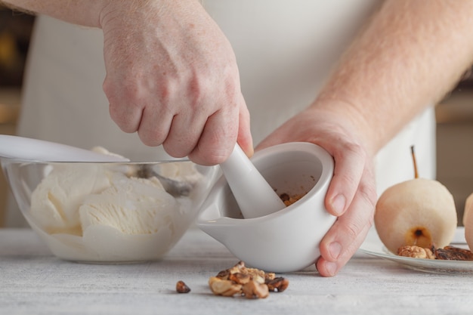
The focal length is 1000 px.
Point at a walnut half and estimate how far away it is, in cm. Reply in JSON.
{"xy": [415, 252], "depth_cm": 76.6}
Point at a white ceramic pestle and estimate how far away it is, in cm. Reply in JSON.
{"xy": [249, 186], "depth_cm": 75.5}
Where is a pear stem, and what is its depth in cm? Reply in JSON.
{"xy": [414, 162], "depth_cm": 90.3}
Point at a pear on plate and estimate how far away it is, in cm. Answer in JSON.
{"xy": [415, 214], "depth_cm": 81.1}
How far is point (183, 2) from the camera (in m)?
0.733
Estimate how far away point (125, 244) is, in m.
0.770
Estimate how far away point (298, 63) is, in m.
1.060
